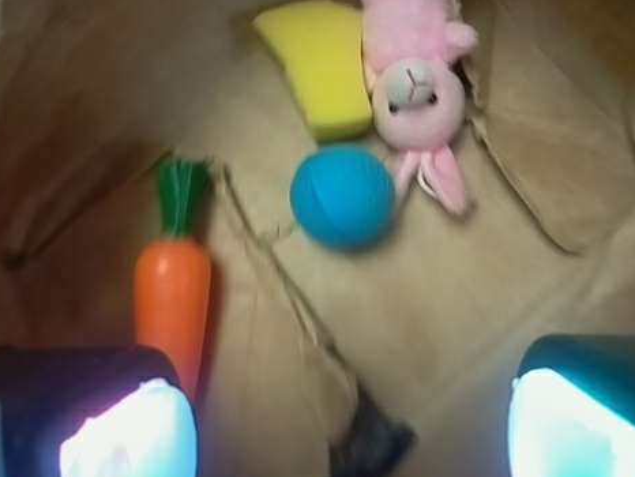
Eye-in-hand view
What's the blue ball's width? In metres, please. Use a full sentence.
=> To fit around the blue ball, the fingers should spread 0.039 m.
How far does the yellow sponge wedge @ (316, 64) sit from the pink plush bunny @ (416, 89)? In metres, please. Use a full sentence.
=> A string stretched from the pink plush bunny to the yellow sponge wedge would measure 0.042 m.
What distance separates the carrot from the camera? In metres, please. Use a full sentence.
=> Measured from the camera, the carrot is 0.173 m away.
